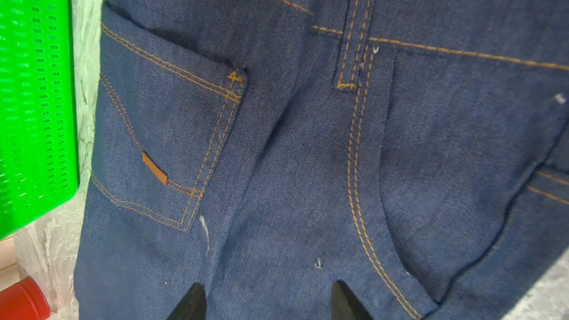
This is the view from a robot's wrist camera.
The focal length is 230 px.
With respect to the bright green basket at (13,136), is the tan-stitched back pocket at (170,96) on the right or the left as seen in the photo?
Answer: Right.
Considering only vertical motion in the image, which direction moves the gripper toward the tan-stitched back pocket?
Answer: Up.
